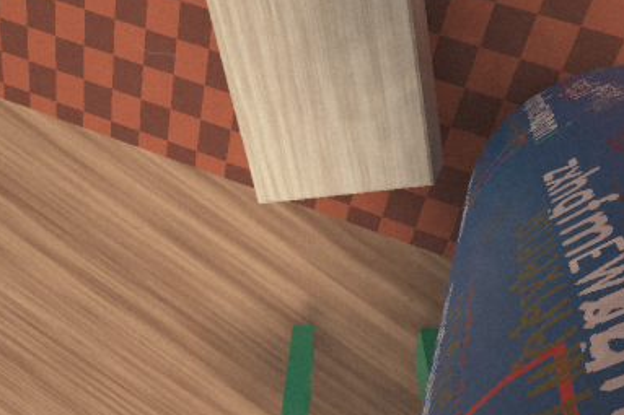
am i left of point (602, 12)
Yes
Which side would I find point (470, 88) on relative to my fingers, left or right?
Right
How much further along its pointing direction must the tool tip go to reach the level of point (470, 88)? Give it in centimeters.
1.2 centimeters
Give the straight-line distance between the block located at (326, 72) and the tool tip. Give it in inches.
3.1 inches
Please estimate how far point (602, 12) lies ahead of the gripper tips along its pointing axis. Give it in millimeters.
7 millimeters
